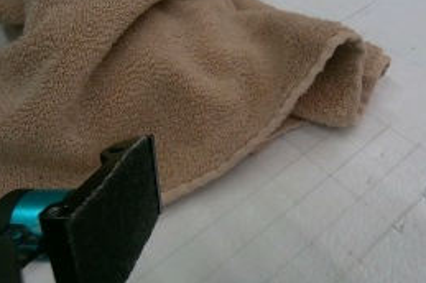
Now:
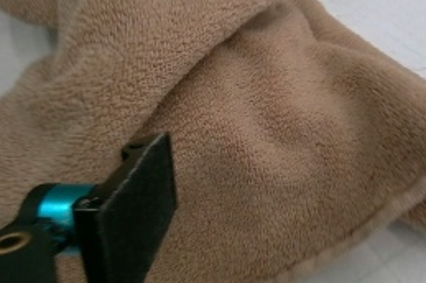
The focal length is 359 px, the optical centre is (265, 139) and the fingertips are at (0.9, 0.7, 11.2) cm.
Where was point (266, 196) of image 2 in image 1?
[205, 114]
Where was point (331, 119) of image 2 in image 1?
[250, 54]
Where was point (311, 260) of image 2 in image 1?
[243, 147]
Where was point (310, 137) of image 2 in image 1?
[235, 69]
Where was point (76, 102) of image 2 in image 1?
[48, 43]
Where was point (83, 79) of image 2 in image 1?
[51, 26]
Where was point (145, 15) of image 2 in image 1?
out of view
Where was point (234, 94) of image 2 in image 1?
[172, 41]
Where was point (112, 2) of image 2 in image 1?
out of view
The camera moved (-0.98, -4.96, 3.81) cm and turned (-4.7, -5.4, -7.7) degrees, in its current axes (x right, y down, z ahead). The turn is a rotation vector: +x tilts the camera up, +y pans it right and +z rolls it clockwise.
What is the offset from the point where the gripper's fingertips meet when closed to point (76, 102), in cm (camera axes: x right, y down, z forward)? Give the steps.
Match in image 1: (48, 43)
Lens distortion: small
With the camera's turn undone = (48, 43) rotated by (4.7, 5.4, 7.7) degrees = (103, -9)
Parallax in y = -9 - 102 = -111 px
Pixels from centre = -9 - 139 = -148 px
Depth = (focal length × move down - pixels from centre × move ahead) / parallax = (359 × (-4.96) - (-148) × 3.81) / (-111) = (-1780.64 - (-563.88)) / (-111) = -1216.76 / (-111) = 11.0 cm
Right of the camera = (x - centre x) × depth / focal length = (76 - 265) × 11.0 / 359 = -5.8 cm
Down from the camera = (y - centre y) × depth / focal length = (102 - 139) × 11.0 / 359 = -1.1 cm
Offset = (right, down, depth) - fingertips = (-5.8, -1.1, 11.0) - (0.9, 0.7, 11.2) = (-6.7, -1.8, -0.2) cm
Would the fingertips close on that exact spot? no
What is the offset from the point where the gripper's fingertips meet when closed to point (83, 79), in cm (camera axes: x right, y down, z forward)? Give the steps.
Match in image 1: (51, 26)
Lens distortion: small
With the camera's turn undone = (51, 26) rotated by (4.7, 5.4, 7.7) degrees = (107, -26)
Parallax in y = -26 - 79 = -105 px
Pixels from centre = -26 - 139 = -165 px
Depth = (focal length × move down - pixels from centre × move ahead) / parallax = (359 × (-4.96) - (-165) × 3.81) / (-105) = (-1780.64 - (-628.65)) / (-105) = -1151.99 / (-105) = 11.0 cm
Right of the camera = (x - centre x) × depth / focal length = (83 - 265) × 11.0 / 359 = -5.6 cm
Down from the camera = (y - centre y) × depth / focal length = (79 - 139) × 11.0 / 359 = -1.8 cm
Offset = (right, down, depth) - fingertips = (-5.6, -1.8, 11.0) - (0.9, 0.7, 11.2) = (-6.5, -2.5, -0.2) cm
Would the fingertips close on that exact spot? no
